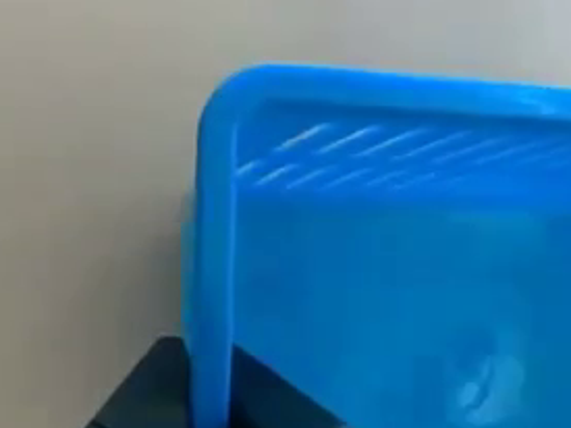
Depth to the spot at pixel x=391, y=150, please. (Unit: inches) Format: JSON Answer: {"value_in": 4.6}
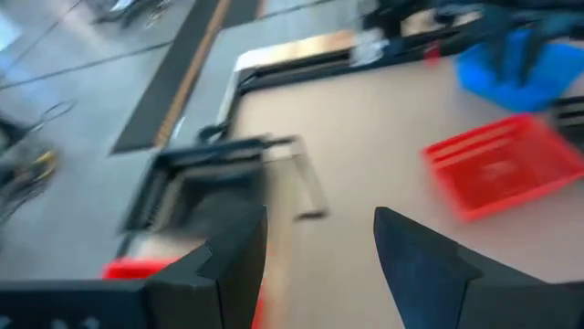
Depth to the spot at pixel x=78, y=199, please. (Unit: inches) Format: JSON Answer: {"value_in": 85.4}
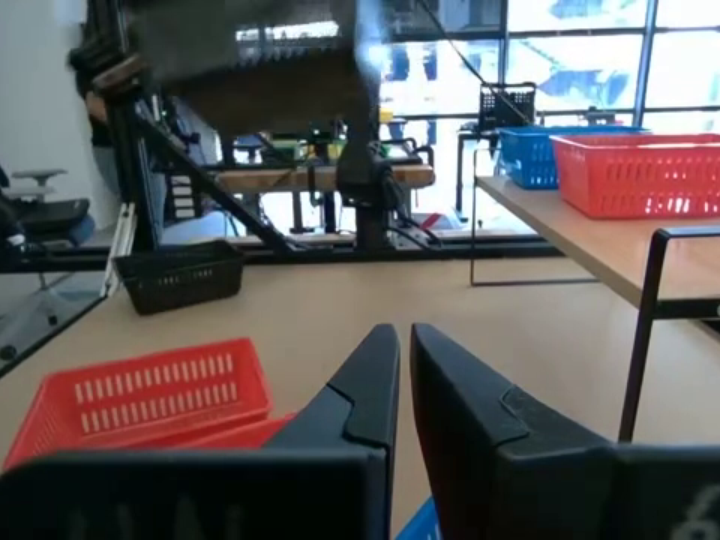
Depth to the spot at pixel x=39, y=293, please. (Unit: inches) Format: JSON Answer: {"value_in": 107.4}
